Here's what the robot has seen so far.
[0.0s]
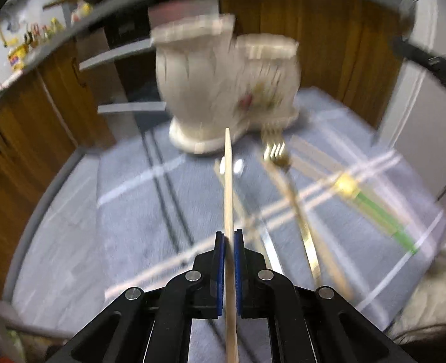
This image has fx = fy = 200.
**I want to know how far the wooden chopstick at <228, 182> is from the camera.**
6.0 inches.

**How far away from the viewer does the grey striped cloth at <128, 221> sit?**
7.5 inches.

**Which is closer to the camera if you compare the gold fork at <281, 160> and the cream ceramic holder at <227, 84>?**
The cream ceramic holder.

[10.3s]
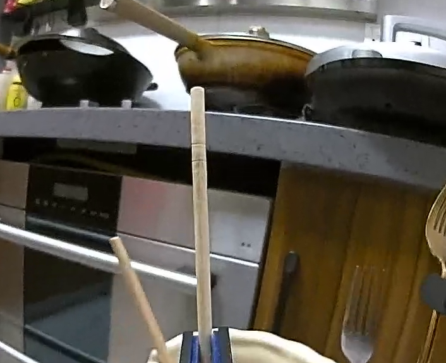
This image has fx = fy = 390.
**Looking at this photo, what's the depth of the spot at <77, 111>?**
19.4 inches.

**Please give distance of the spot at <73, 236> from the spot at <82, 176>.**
3.4 inches.

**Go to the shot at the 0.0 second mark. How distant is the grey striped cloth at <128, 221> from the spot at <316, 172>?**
8.7 inches.

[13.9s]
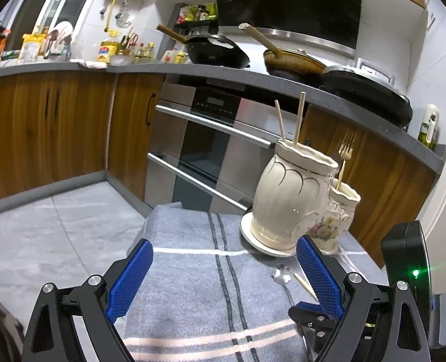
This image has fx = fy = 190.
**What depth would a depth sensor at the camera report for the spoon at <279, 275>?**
8.7 inches.

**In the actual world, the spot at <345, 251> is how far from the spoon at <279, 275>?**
7.2 inches.

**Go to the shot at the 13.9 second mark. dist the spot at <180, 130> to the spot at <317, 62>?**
23.4 inches.

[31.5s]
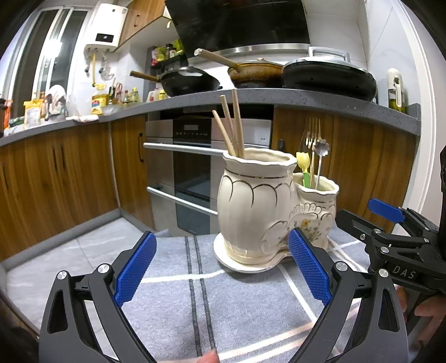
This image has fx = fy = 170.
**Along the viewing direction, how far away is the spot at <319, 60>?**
10.7 inches.

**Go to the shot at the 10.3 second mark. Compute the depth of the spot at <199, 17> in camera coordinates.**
42.9 inches.

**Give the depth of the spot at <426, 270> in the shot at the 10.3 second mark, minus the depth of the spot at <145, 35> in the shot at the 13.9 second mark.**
-28.0 inches.

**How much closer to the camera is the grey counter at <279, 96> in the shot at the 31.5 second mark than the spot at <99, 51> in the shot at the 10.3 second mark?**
17.5 inches.

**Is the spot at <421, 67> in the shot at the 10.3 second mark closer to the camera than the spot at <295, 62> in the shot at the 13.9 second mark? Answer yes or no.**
Yes.

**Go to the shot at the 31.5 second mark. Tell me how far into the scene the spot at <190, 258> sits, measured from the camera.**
8.9 inches.

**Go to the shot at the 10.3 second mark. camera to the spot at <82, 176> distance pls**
20.5 inches.

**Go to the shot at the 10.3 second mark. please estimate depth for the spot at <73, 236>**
20.6 inches.

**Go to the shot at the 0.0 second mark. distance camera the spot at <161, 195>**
8.3 inches.

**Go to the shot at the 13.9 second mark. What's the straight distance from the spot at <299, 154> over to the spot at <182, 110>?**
23.1 inches.

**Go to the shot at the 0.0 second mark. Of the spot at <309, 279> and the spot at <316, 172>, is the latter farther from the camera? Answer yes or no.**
Yes.

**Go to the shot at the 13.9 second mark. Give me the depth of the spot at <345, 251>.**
11.7 inches.

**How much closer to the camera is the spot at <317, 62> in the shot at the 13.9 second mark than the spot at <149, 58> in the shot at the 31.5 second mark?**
24.9 inches.

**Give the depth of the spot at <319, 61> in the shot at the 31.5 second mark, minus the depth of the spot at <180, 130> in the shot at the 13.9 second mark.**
-16.8 inches.

